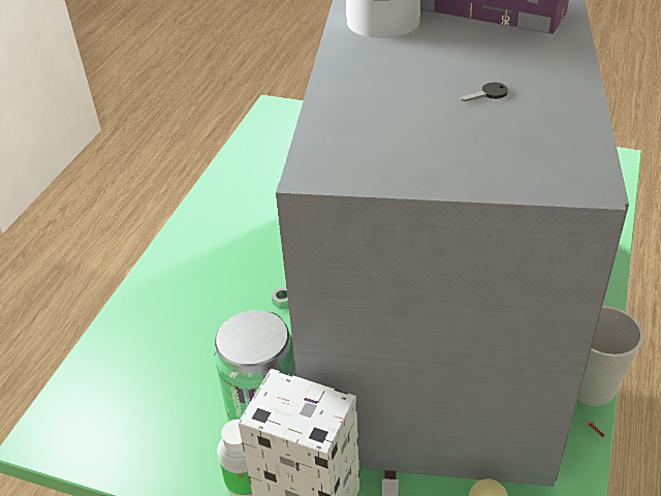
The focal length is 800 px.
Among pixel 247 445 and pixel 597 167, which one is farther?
pixel 247 445

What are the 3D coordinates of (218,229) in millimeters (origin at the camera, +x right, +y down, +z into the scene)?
(-165, -27, 1187)

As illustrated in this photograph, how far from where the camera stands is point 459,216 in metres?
0.62

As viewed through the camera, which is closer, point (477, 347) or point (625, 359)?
point (477, 347)

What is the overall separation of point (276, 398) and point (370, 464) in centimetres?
17.7

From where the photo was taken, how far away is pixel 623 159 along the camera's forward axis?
1.27 m

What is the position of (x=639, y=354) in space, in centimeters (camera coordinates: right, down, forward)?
(71.3, 24.6, 185.5)

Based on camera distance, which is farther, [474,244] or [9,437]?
[9,437]

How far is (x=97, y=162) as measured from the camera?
251.6cm

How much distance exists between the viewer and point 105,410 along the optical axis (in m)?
0.95

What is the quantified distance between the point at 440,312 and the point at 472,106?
18.3 cm

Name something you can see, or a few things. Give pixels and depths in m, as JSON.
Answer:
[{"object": "box", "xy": [301, 439], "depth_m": 0.718}, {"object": "key", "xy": [489, 92], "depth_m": 0.720}, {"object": "cup", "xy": [605, 366], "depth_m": 0.865}, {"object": "nut", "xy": [277, 297], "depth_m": 1.071}]

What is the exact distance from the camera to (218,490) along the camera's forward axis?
0.87m

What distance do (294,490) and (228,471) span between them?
0.08 metres

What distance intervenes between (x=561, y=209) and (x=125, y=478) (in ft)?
1.84

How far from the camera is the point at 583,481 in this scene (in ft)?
2.81

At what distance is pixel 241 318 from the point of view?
852mm

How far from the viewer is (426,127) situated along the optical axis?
0.69 m
